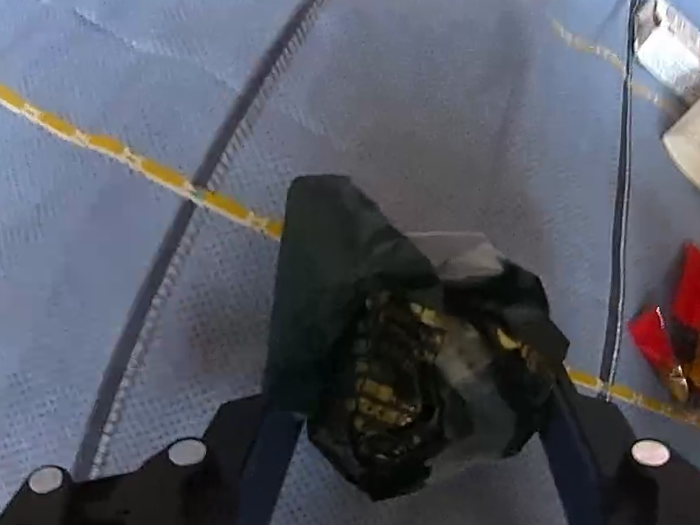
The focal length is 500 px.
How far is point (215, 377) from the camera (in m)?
0.12
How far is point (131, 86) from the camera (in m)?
0.13
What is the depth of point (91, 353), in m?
0.11
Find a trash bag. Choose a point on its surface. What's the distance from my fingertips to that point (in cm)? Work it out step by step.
Where the fingertips would meet: pixel (416, 363), depth ≈ 13.1 cm
Trash bag: pixel (416, 353), depth ≈ 9.6 cm
Forward = object depth − fingertip depth = 9.6 − 13.1 = -3.5 cm
Right of the fingertips ≈ 0.0 cm
Down from the fingertips ≈ -1.1 cm
Total distance = √(forward² + right² + down²) = √((-3.5)² + 0.0² + (-1.1)²) = 3.7 cm
